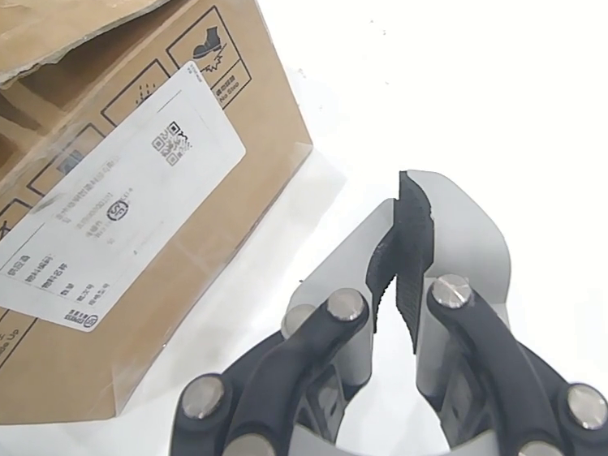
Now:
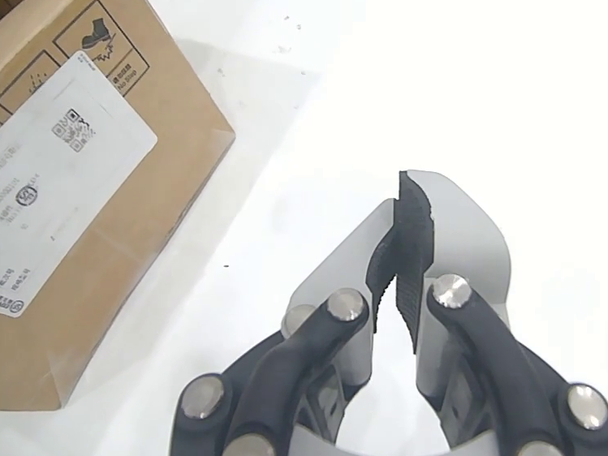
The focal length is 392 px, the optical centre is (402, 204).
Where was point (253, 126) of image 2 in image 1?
[330, 138]
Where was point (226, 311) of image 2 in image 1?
hidden
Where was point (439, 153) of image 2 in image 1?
[524, 190]
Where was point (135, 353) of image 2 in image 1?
[197, 368]
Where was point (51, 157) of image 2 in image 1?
[147, 170]
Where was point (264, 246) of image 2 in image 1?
hidden
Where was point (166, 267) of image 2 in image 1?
[234, 280]
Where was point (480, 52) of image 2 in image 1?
[571, 83]
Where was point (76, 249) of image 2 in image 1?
[155, 262]
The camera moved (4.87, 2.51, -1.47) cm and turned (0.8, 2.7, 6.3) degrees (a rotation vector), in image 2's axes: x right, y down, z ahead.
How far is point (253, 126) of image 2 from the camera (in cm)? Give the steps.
In image 1: (330, 138)
Lens distortion: small
Corrected for the turn = (330, 138) rotated by (-0.8, -2.7, -6.3) degrees = (304, 152)
Shift in x = 304 − 253 = 51 px
Pixels from centre = 304 − 402 = -98 px
Depth = (focal length × move right − pixels from centre × move ahead) ÷ shift = (392 × 4.87 − (-98) × (-1.47)) ÷ 51 = (1909.04 − 144.06) ÷ 51 = 1764.98 ÷ 51 = 34.6 cm
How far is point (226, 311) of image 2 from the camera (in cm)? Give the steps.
In image 1: hidden, so can't triangulate
Depth ≈ 27.2 cm
